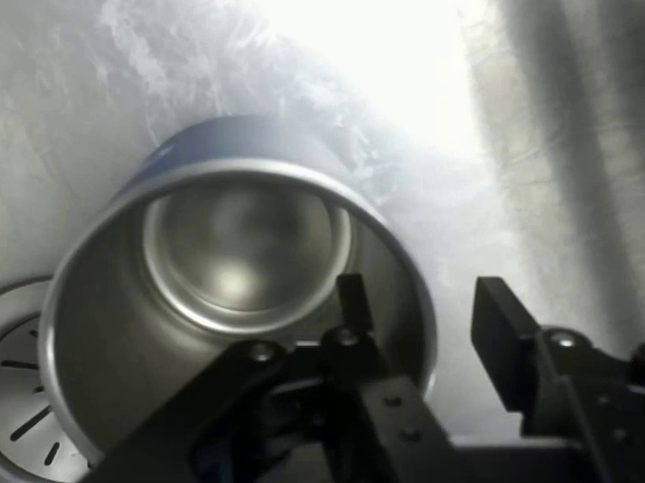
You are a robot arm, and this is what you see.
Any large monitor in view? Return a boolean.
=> false
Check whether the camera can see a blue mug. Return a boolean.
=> true
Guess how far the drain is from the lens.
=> approx. 22.0 centimetres
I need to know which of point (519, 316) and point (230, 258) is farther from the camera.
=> point (230, 258)
